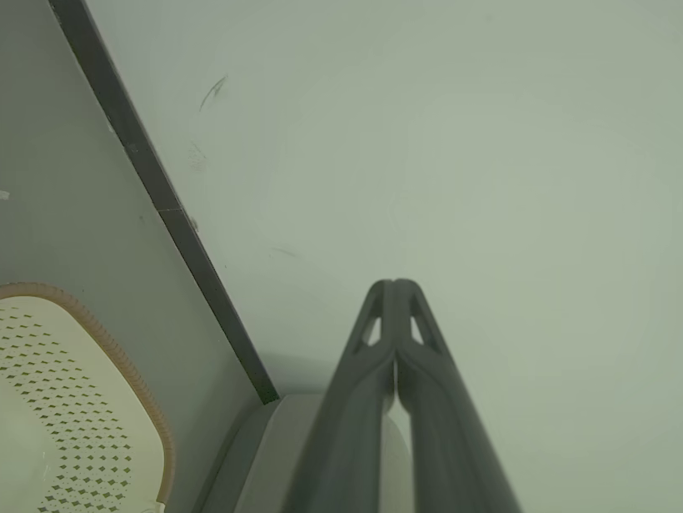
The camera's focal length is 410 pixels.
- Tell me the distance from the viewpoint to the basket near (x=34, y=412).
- 47.9 cm.
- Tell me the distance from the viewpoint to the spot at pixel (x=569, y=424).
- 66.5 cm.
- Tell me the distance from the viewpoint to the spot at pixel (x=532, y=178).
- 46.3 cm.
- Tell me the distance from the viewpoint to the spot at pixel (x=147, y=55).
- 54.0 cm.
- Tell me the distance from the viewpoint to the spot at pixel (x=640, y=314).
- 51.8 cm.
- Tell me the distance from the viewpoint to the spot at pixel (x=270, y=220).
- 65.7 cm.
